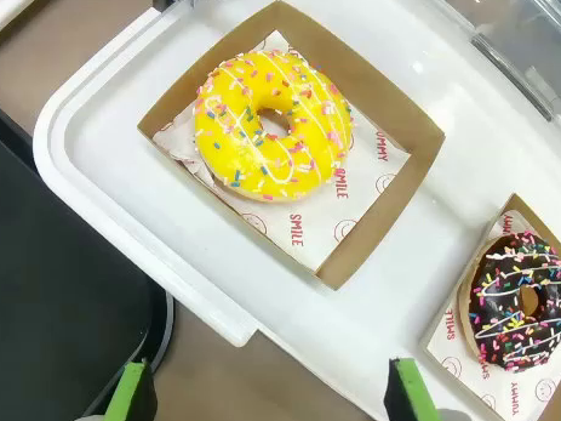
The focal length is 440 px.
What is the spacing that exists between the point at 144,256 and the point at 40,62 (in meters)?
0.175

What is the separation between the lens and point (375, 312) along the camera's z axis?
0.248 meters

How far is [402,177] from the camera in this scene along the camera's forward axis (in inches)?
10.33

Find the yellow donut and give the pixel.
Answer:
(273, 126)

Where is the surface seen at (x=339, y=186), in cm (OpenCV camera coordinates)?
(3.5, -1.4, 26.0)

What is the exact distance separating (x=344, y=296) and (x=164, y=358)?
0.360 feet

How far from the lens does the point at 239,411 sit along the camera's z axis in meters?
0.230

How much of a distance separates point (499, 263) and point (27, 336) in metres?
0.291

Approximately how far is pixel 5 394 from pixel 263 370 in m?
0.167

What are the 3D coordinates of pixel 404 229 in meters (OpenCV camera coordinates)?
(0.075, 0.011, 0.261)

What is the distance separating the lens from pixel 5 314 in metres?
0.237

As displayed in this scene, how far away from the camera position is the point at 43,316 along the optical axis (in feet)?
0.782

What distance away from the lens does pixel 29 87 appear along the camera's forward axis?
0.872ft

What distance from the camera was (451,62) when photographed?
0.290m

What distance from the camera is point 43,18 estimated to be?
0.915 ft
